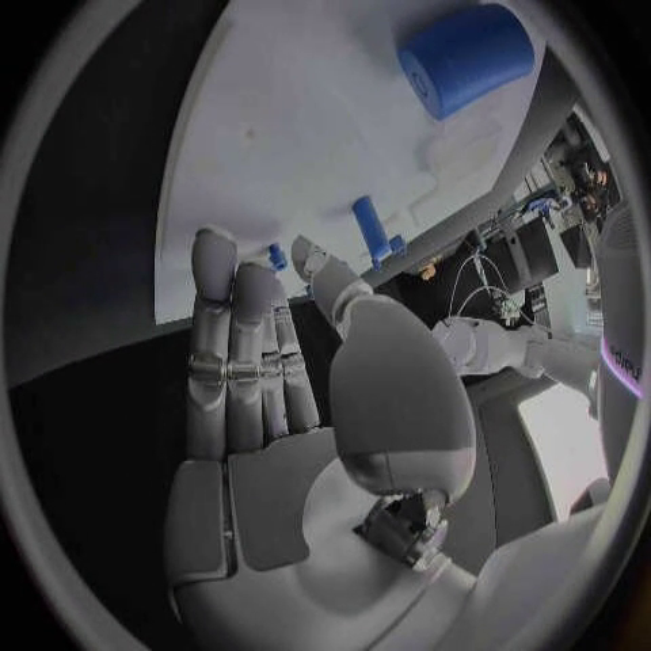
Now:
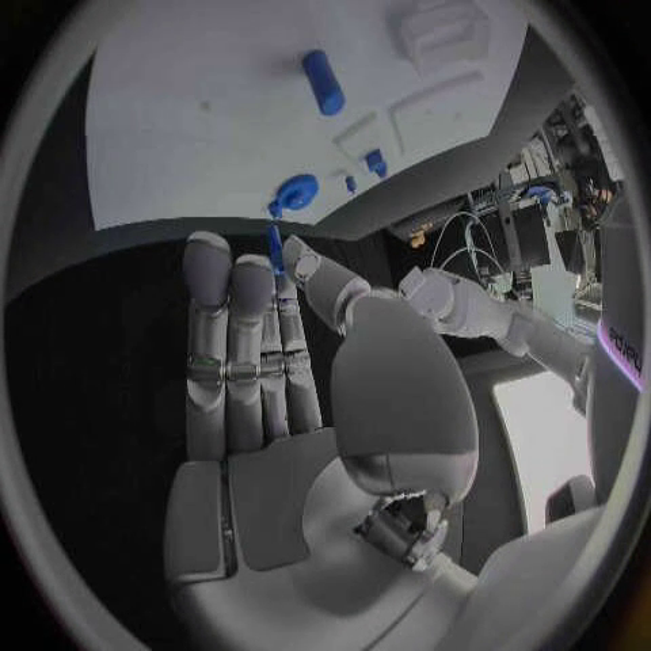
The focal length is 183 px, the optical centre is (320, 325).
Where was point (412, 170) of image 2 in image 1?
[426, 232]
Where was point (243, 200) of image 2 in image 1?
[284, 289]
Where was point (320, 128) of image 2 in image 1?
[355, 232]
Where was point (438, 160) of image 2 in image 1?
[448, 219]
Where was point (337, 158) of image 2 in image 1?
[365, 246]
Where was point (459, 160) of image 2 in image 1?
[465, 213]
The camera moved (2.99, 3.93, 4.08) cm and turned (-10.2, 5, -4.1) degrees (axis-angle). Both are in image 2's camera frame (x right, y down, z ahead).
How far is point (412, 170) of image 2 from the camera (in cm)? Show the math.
Match in image 1: (426, 232)
Lens distortion: too large to triangulate
Estimated depth ≈ 27.5 cm
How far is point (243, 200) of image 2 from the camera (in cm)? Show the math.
Match in image 1: (284, 289)
Lens distortion: too large to triangulate
Estimated depth ≈ 20.7 cm
